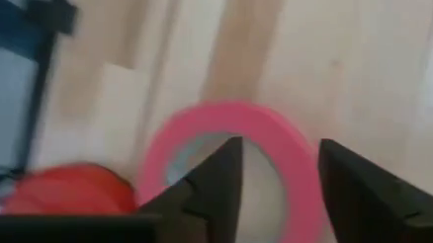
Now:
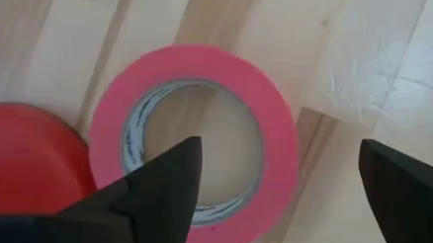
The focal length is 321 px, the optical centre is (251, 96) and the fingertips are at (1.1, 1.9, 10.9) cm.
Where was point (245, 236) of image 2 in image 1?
out of view
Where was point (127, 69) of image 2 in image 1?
[164, 128]
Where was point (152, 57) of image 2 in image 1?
[184, 115]
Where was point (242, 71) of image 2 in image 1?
[259, 121]
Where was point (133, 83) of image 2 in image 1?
[168, 141]
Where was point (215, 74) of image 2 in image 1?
[238, 127]
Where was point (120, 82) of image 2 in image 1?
[159, 140]
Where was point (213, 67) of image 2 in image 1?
[233, 121]
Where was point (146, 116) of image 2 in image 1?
[184, 167]
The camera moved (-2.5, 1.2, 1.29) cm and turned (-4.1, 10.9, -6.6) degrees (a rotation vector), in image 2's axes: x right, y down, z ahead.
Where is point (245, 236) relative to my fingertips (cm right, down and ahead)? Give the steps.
Same point in image 1: out of view, so can't triangulate
Depth by eye ≈ 15.9 cm
Right of the camera = (x - centre x) · depth / focal length = (245 - 251) · 15.9 / 321 = -0.3 cm
Down from the camera = (y - centre y) · depth / focal length = (236 - 96) · 15.9 / 321 = 6.9 cm
From the fingertips = (right, down, depth) - fingertips = (-0.3, 6.9, 15.9) - (1.1, 1.9, 10.9) = (-1.4, 5.0, 5.0) cm
Between the fingers? no
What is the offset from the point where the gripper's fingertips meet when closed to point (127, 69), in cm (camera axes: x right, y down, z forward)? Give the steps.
Same point in image 1: (164, 128)
Lens distortion: small
Without the rotation = (164, 128) rotated by (4.1, -10.9, 6.6) degrees = (92, 92)
Shift in x = 92 - 127 = -35 px
Pixels from centre = 92 - 251 = -159 px
Depth = (focal length · move right - pixels from centre · move ahead) / shift = (321 · (-2.5) - (-159) · 1.29) / (-35) = (-802.5 - (-205.11)) / (-35) = -597.39 / (-35) = 17.1 cm
Right of the camera = (x - centre x) · depth / focal length = (127 - 251) · 17.1 / 321 = -6.6 cm
Down from the camera = (y - centre y) · depth / focal length = (69 - 96) · 17.1 / 321 = -1.4 cm
From the fingertips = (right, down, depth) - fingertips = (-6.6, -1.4, 17.1) - (1.1, 1.9, 10.9) = (-7.7, -3.3, 6.2) cm
Between the fingers? no
